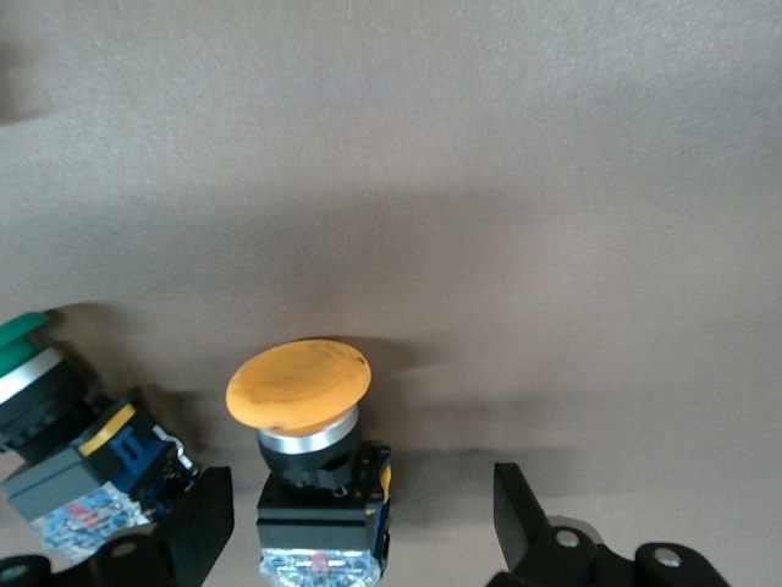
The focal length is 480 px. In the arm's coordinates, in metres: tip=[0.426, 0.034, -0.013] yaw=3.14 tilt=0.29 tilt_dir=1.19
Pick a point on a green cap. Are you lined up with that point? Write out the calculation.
Green cap: at (17, 349)
Where the gripper would land: (365, 477)
Offset right in the image: about -0.095 m
Offset up in the image: about 0.057 m
Image right, in the arm's axes = (cos(yaw), sin(yaw)) = (cos(3.14), sin(3.14)) = (-1.000, 0.002)
Image up, in the arm's axes = (-sin(yaw), cos(yaw)) = (-0.002, -1.000)
Move = offset right * image right + offset up * image up = -0.095 * (-1.000, 0.002) + 0.057 * (-0.002, -1.000) = (0.095, -0.057) m
New position = tip + move = (0.426, 0.034) + (0.095, -0.057) = (0.521, -0.023) m
Length of the move = sqrt(0.095^2 + (-0.057)^2) = 0.111 m
Lined up (within 0.02 m)? 0.111 >= 0.02, so no
